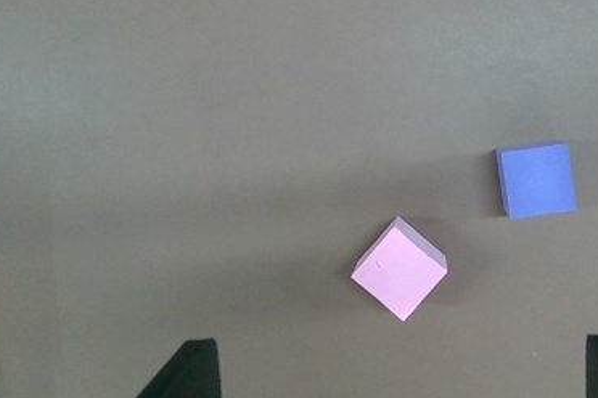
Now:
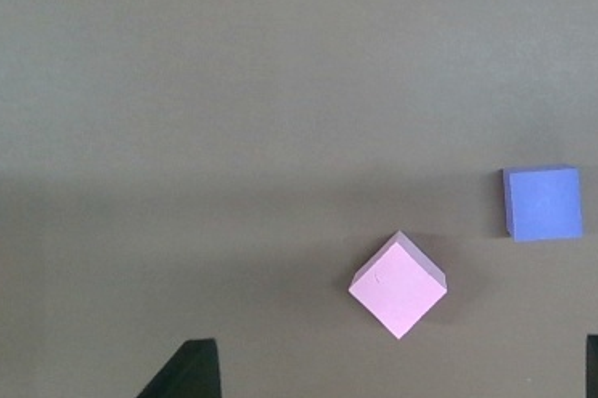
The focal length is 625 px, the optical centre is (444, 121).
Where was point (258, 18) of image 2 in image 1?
[245, 17]
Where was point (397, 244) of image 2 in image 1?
[396, 229]
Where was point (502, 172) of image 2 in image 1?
[495, 152]
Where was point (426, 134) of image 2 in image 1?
[418, 119]
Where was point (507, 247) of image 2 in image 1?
[503, 226]
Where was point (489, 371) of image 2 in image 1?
[495, 348]
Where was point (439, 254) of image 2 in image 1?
[438, 236]
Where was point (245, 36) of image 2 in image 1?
[233, 35]
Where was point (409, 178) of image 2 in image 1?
[403, 165]
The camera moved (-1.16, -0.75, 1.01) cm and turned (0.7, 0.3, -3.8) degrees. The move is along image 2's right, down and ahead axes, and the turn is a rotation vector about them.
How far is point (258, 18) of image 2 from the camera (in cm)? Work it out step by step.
In image 1: (245, 17)
Lens distortion: small
With the camera's turn undone = (245, 17) rotated by (-0.7, -0.3, 3.8) degrees = (249, 12)
Parallax in x = 249 - 258 = -9 px, too small to triangulate
Estimated depth ≈ 58.7 cm
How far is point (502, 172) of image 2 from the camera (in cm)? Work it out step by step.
In image 1: (495, 152)
Lens distortion: small
With the camera's turn undone = (495, 152) rotated by (-0.7, -0.3, 3.8) degrees = (489, 163)
Parallax in x = 489 - 502 = -13 px
Pixels from centre = 489 - 444 = 45 px
Depth = (focal length · move right - pixels from centre · move ahead) / parallax = (625 · (-1.16) - 45 · 1.01) / (-13) = (-725 - 45.45) / (-13) = -770.45 / (-13) = 59.3 cm
